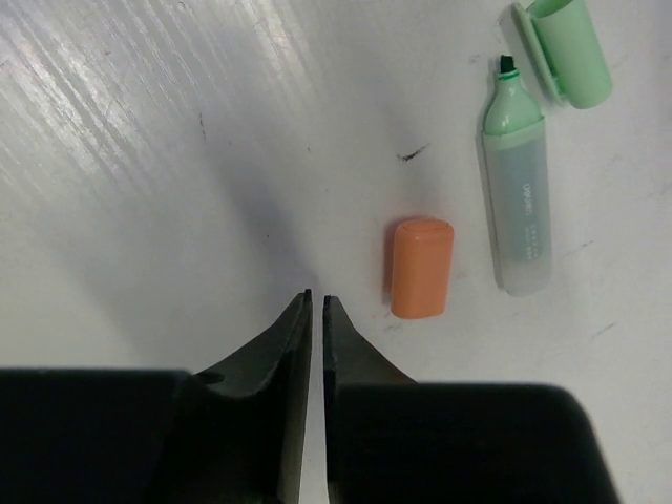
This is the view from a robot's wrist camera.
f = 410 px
Input: Estimate the distance from the camera to the green cap at (567,47). [meters]
Output: The depth is 0.136 m.
Input: Any idea how far the green cap at (567,47) is from the table at (159,158) (meters)?
Output: 0.142 m
Input: Give the depth of the orange cap at (420,268) relative to the camera. [meters]
Output: I'd say 0.161 m.
Input: What is the depth value of the mint-green pen at (517,201) (meters)?
Output: It's 0.165 m away.
Input: I'm wondering how far point (525,203) is from the mint-green pen at (517,201). [meters]
Output: Close to 0.004 m.
